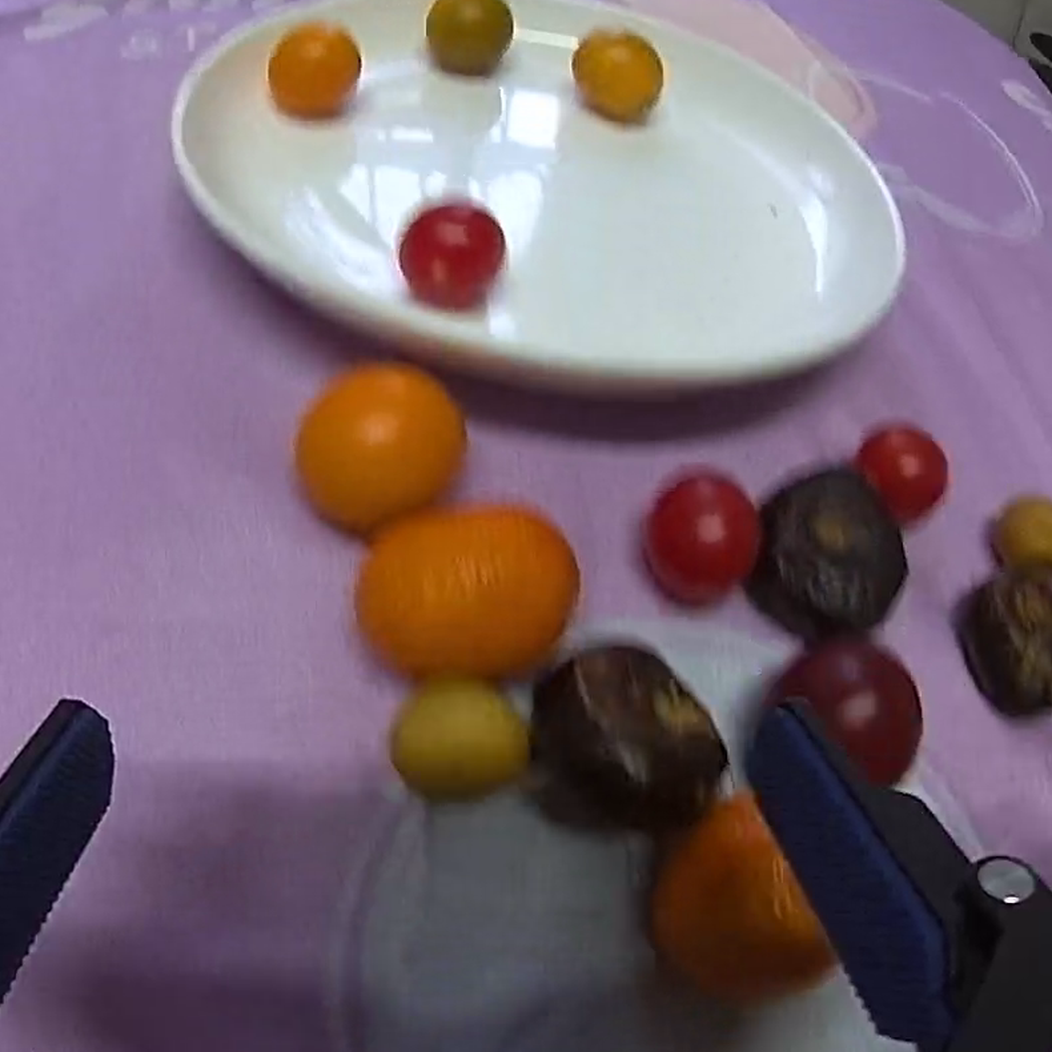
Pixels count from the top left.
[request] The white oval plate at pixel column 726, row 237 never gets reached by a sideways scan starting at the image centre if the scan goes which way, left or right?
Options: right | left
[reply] left
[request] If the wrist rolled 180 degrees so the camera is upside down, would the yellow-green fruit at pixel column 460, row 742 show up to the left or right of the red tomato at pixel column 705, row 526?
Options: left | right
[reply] right
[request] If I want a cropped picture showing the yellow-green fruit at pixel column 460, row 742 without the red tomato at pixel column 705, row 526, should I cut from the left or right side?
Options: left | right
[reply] right
